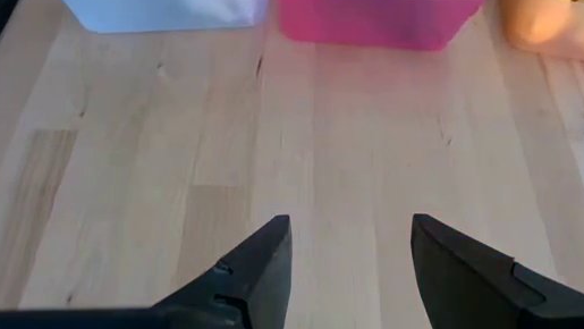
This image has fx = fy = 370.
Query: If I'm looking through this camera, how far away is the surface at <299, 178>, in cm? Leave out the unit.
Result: 29.4
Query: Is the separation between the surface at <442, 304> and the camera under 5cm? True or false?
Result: false
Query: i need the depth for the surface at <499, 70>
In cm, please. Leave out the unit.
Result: 35.9
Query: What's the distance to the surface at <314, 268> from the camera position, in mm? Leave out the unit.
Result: 262
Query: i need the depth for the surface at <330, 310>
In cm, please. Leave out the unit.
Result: 25.0
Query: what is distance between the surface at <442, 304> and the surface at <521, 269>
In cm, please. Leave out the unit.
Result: 2.1
